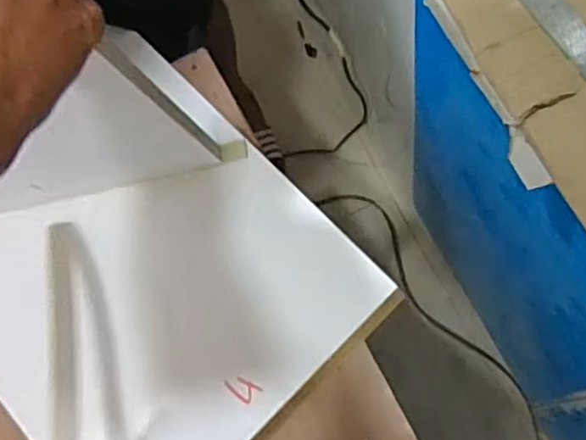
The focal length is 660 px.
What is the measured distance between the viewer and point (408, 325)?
4.089ft

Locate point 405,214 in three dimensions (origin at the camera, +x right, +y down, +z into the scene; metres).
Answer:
(0.221, -0.012, 1.271)

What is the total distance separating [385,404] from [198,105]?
392mm

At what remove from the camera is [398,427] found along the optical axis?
2.226 ft

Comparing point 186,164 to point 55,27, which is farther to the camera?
point 186,164

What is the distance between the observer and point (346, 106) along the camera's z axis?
1251mm

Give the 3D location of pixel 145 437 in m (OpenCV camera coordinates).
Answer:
(-0.142, 0.215, 0.710)

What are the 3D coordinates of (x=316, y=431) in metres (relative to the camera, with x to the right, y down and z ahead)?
(0.027, 0.212, 0.687)

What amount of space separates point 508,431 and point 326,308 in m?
0.614

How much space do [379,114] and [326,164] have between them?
187mm

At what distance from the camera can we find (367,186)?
1.309 metres

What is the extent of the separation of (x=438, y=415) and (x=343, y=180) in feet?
1.586

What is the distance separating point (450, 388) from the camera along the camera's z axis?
47.43 inches

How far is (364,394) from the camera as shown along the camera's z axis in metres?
0.691

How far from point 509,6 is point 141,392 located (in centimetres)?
52.4

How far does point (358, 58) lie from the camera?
110.9cm

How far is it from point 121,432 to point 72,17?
475 millimetres

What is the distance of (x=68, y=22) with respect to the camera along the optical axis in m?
0.362

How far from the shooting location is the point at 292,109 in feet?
4.454
